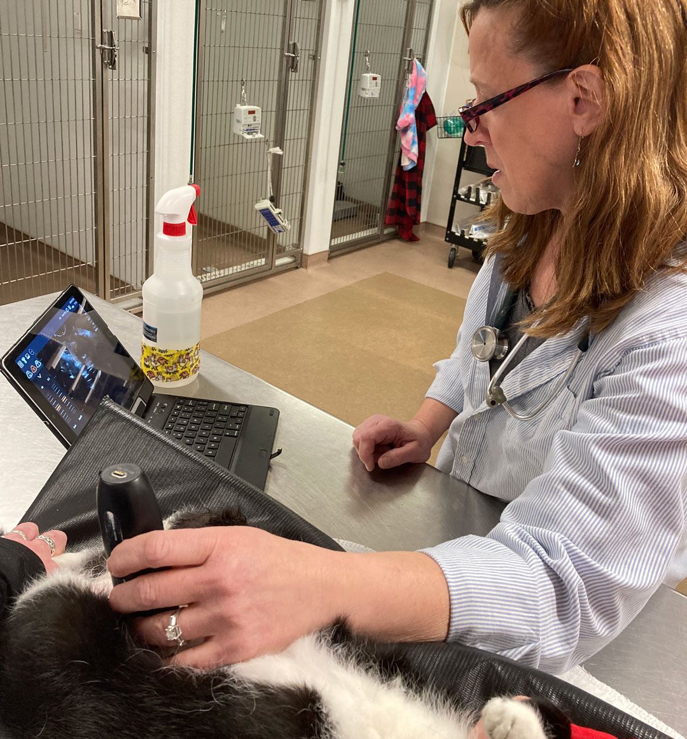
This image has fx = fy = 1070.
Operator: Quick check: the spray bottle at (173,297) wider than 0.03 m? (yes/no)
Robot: Yes
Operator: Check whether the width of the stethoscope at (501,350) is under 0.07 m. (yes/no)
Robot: No
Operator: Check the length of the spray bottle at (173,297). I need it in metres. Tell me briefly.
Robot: Probably 0.28 m.
